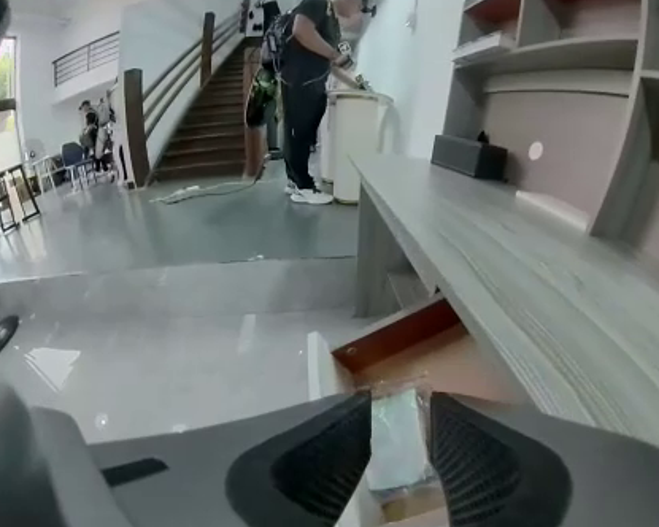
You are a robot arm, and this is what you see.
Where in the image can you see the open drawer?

(396, 334)

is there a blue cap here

No.

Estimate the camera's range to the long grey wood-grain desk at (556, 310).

10.7 centimetres.

